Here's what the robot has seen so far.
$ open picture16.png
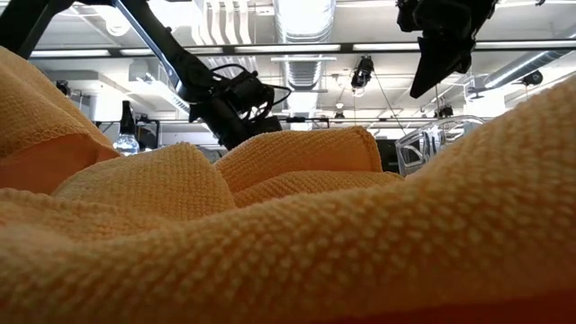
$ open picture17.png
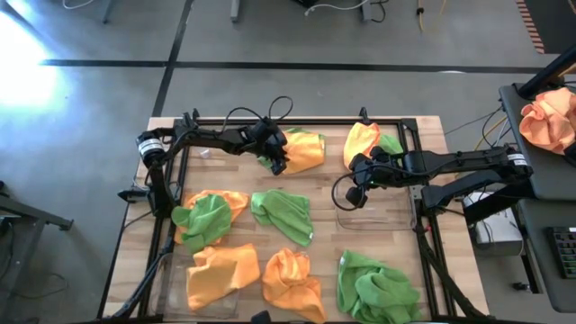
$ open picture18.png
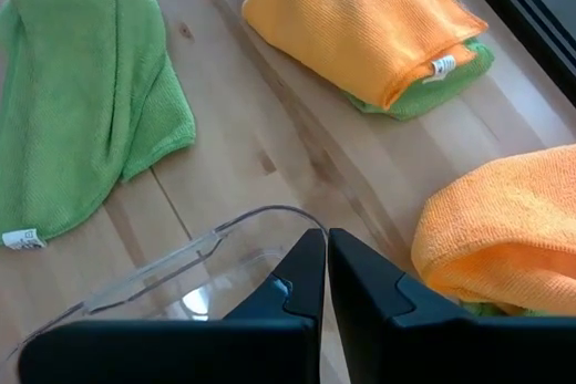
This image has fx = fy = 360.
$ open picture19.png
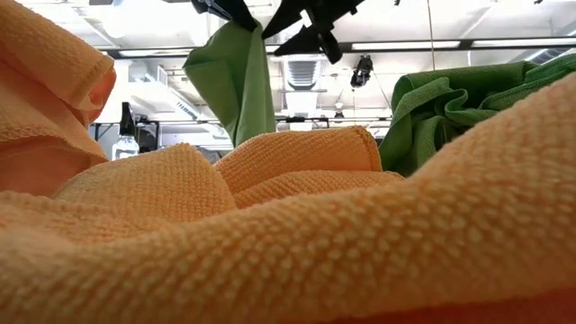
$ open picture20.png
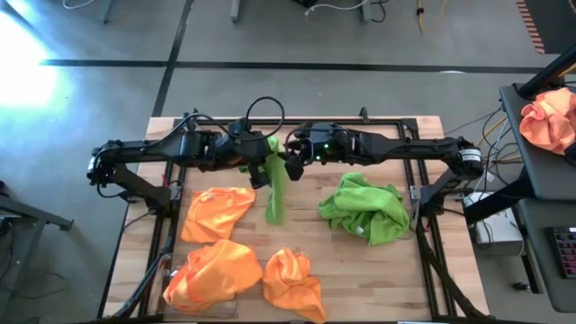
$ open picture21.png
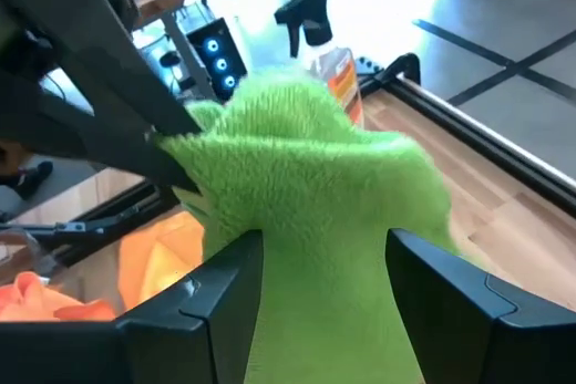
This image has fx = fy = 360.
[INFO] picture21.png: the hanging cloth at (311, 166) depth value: 10.1 cm
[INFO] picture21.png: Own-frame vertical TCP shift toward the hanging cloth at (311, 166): up
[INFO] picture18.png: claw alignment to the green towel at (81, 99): left by 17.9 cm, up by 2.1 cm
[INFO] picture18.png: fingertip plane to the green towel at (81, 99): 18.8 cm
